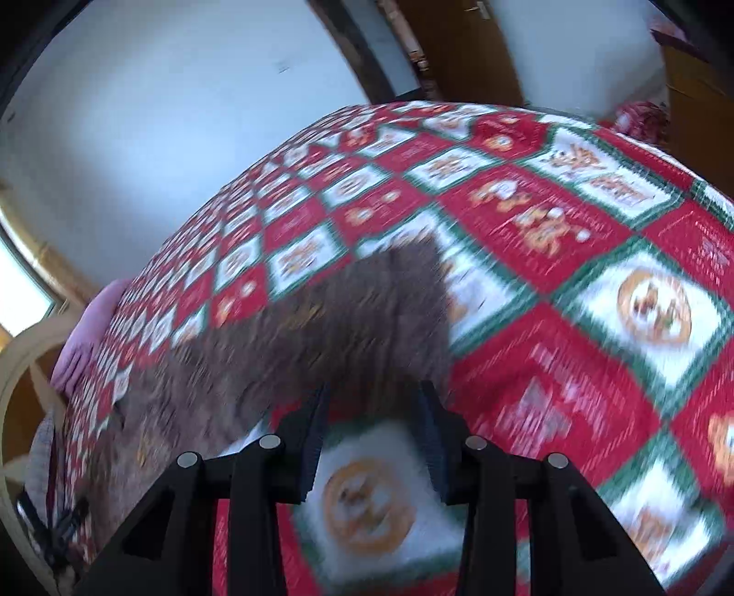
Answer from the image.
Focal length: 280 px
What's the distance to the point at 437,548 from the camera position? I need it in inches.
About 3.6 inches.
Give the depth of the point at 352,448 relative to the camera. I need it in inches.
About 5.6 inches.
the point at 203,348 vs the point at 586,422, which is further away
The point at 203,348.
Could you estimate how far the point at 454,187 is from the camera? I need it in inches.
About 9.5 inches.
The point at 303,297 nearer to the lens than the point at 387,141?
Yes.
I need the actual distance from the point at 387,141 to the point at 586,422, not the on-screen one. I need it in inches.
About 17.7 inches.
